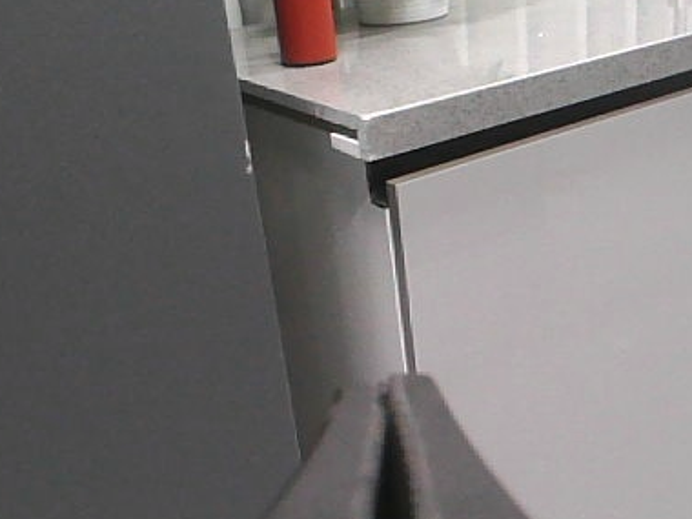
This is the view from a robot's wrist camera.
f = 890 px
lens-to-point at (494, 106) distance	84.6 cm
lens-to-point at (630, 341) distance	106.9 cm
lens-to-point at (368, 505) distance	8.5 cm
